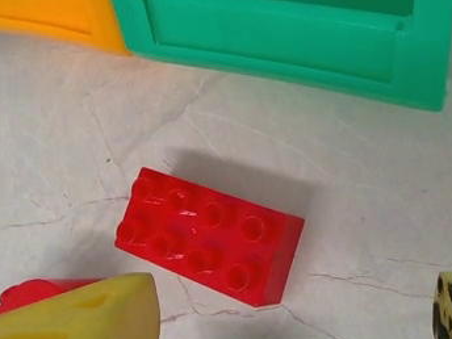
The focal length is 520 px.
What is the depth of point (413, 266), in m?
0.170
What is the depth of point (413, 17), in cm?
14.1
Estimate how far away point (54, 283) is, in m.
0.189
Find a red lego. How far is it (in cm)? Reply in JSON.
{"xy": [233, 245], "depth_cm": 17.6}
